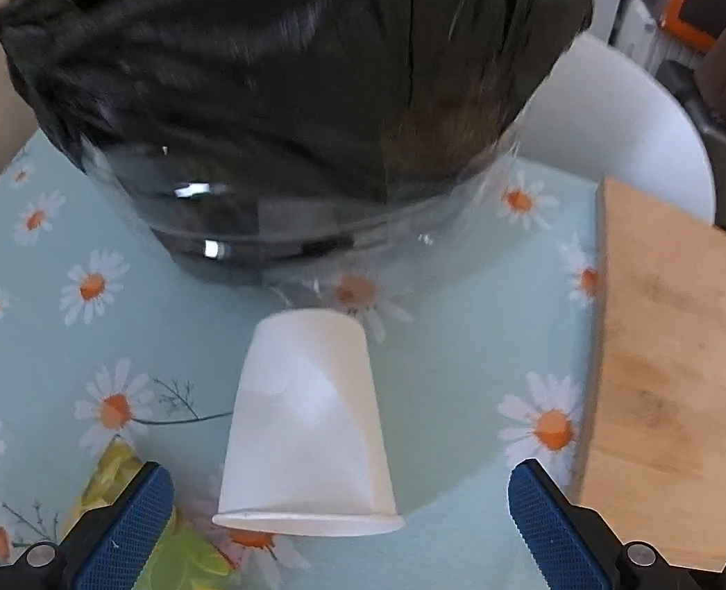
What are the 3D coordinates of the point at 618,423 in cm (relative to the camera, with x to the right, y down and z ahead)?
(13.1, 6.0, 18.1)

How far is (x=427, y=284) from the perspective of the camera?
0.798 ft

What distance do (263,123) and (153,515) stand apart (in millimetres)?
103

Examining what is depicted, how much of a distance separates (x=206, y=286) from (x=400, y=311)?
0.118 metres

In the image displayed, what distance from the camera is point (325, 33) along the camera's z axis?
0.083 metres

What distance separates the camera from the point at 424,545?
173mm

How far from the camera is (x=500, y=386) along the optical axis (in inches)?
8.32

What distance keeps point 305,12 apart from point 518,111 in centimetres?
8.9

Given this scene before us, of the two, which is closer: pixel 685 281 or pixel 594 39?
pixel 685 281

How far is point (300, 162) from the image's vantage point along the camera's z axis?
0.116 meters

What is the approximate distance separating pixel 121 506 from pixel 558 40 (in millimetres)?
186

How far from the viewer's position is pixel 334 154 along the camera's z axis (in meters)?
0.115

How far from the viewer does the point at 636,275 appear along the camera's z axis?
8.79 inches

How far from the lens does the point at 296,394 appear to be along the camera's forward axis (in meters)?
0.159

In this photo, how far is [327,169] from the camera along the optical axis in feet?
0.395

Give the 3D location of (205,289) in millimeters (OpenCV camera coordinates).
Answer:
(-96, -5, 248)

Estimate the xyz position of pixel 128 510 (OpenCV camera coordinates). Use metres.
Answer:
(-0.052, 0.047, 0.076)

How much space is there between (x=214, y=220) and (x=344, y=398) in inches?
3.19

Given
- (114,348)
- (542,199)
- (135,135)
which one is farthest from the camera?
(542,199)

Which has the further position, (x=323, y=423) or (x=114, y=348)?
(x=114, y=348)

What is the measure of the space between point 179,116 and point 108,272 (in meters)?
0.214

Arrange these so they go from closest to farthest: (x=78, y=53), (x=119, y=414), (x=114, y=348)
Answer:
(x=78, y=53) < (x=119, y=414) < (x=114, y=348)

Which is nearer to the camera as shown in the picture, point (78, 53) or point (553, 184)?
point (78, 53)
